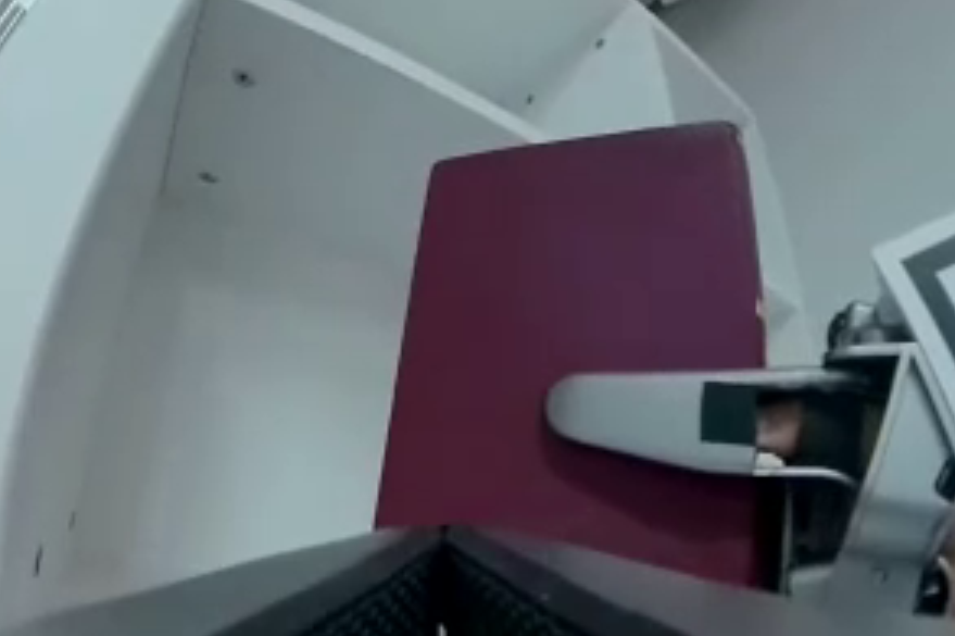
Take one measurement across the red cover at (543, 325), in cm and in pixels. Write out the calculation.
True span ≈ 15.3 cm
Edges: (409, 305), (760, 359)
Span in the image = √((760 − 409)² + (359 − 305)²) = 355 px
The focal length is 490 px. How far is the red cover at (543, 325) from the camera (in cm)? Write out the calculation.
Depth = focal length × true span ÷ span in the image = 490 × 15.3 ÷ 355 = 21.1 cm
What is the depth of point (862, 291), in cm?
71.6
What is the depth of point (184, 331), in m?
0.376
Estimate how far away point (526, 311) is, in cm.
20.7
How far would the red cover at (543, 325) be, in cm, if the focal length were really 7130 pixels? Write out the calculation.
Depth = focal length × true span ÷ span in the image = 7130 × 15.3 ÷ 355 = 307.3 cm
